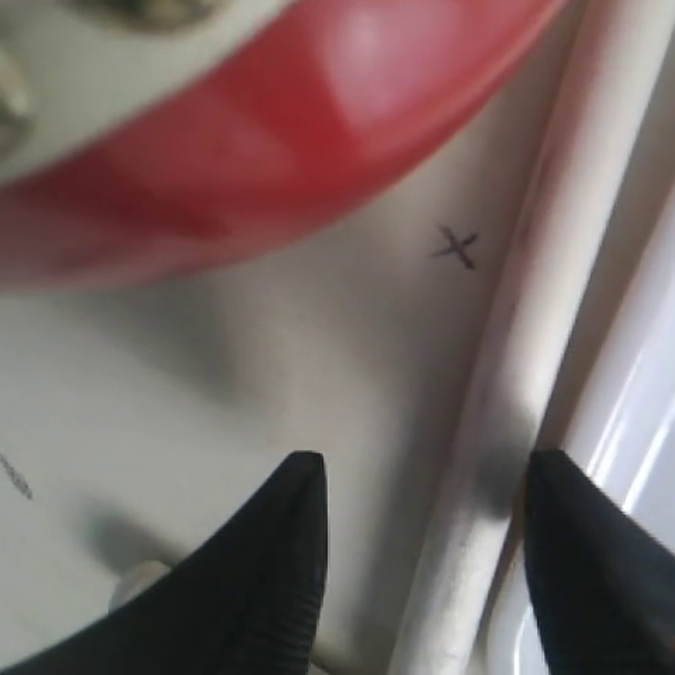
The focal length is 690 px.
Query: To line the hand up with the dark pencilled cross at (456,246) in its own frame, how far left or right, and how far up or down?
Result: 0.006m right, then 0.039m up
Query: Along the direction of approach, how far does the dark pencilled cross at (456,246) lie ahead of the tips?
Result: 0.027m
